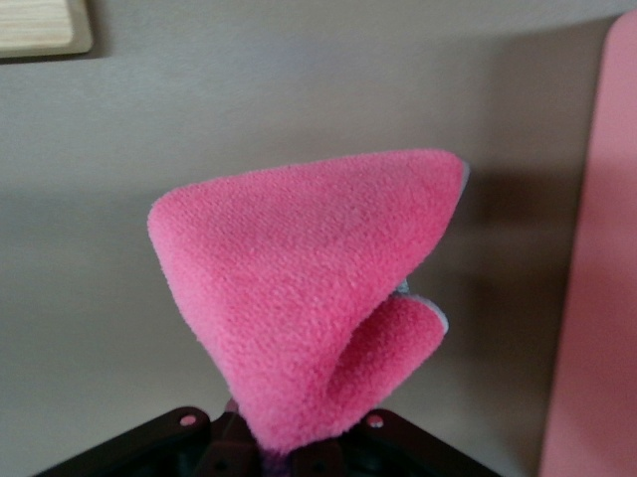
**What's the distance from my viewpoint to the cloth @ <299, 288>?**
11.5cm

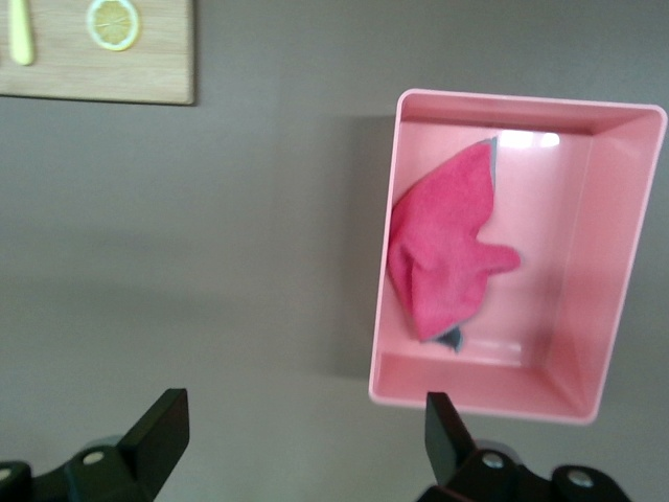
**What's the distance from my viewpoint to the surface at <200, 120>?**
48.8cm

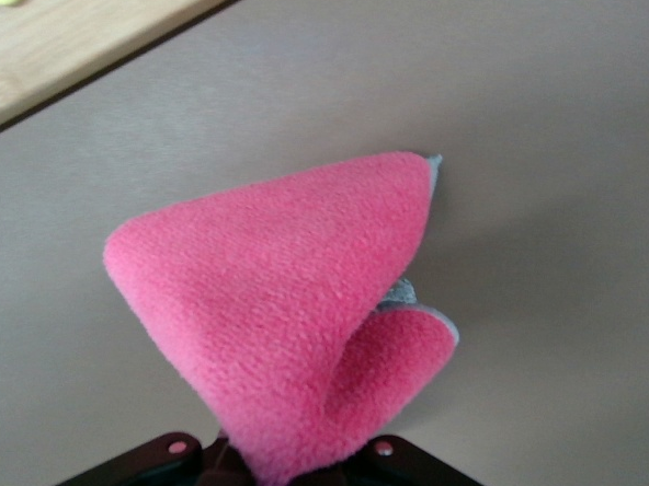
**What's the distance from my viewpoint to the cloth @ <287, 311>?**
11.7cm

